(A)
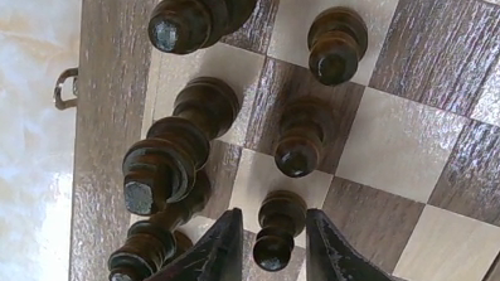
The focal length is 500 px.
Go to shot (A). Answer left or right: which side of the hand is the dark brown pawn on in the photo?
right

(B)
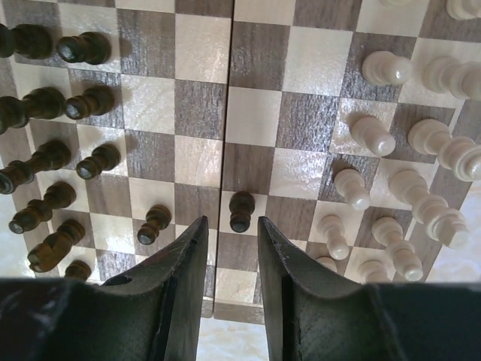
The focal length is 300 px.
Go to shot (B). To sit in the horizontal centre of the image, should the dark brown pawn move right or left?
right

